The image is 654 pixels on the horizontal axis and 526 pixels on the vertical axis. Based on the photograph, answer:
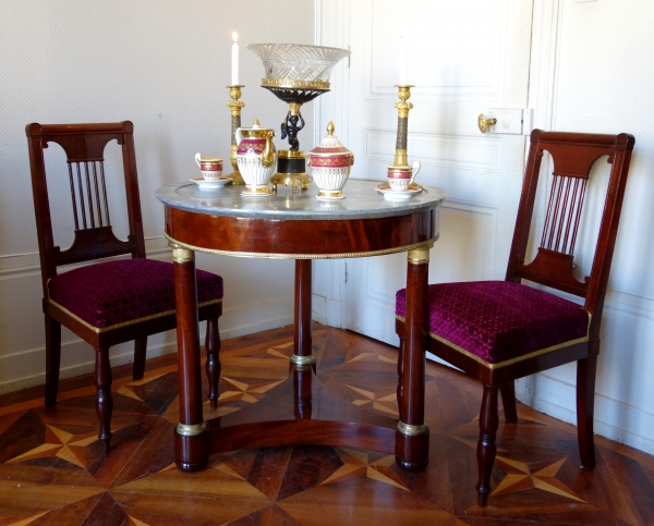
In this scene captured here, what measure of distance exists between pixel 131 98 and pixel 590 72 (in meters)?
1.78

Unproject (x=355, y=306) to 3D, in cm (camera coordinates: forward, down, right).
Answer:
(334, 22, 14)

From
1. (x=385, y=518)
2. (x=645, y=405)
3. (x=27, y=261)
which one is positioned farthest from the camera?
(x=27, y=261)

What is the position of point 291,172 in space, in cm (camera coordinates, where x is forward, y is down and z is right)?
(213, -29, -11)

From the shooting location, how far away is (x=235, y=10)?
3021 millimetres

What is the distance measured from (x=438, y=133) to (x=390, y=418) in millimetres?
1244

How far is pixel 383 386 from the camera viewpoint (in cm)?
272

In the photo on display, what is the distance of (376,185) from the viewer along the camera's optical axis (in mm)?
2230

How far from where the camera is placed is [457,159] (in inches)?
108

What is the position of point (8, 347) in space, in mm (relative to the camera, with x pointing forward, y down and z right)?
(2627, 333, -1248)

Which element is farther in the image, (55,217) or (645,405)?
(55,217)

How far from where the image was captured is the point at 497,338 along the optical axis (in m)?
1.79

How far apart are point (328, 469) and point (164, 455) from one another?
54 cm

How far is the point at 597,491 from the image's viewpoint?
77.8 inches

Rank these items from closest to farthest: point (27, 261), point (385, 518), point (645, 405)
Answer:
point (385, 518), point (645, 405), point (27, 261)

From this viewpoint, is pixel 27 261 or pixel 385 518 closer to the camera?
pixel 385 518

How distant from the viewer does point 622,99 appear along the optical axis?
85.0 inches

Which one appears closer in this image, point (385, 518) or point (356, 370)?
point (385, 518)

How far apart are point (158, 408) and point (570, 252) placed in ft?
5.11

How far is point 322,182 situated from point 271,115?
1.48 meters

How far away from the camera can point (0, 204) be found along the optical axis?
2553 mm

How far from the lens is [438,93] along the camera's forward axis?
2.77m

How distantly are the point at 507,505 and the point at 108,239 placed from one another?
168 centimetres
